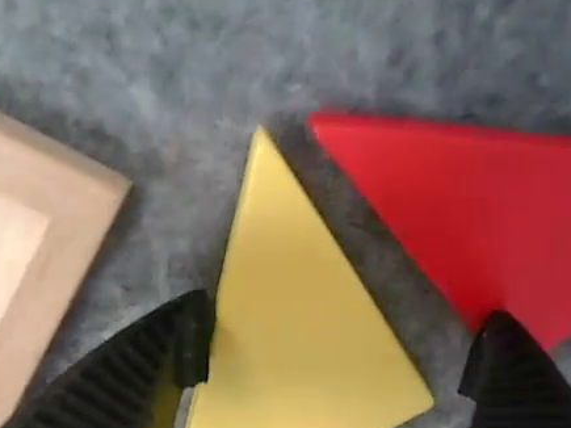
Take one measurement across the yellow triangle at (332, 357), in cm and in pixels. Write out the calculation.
Actual size: about 4.3 cm
Opposite edges: (215, 330), (423, 379)
Apparent size = sqrt((423 - 215)^2 + (379 - 330)^2) = 214 px
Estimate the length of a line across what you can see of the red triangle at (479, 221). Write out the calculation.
Actual size: about 3.9 cm
Opposite edges: (469, 327), (489, 128)
Apparent size = sqrt((489 - 469)^2 + (327 - 128)^2) = 200 px
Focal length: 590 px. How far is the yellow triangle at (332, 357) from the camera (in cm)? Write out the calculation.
Depth = focal length * actual size / apparent size = 590 * 4.3 / 214 = 11.9 cm
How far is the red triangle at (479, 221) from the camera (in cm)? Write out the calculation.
Depth = focal length * actual size / apparent size = 590 * 3.9 / 200 = 11.5 cm
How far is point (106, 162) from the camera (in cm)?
11.2
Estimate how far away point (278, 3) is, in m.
0.103
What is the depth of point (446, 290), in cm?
11.6
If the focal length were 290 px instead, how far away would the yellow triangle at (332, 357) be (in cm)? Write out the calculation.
Depth = focal length * actual size / apparent size = 290 * 4.3 / 214 = 5.8 cm
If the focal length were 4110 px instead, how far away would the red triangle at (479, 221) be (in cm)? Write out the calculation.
Depth = focal length * actual size / apparent size = 4110 * 3.9 / 200 = 80.1 cm
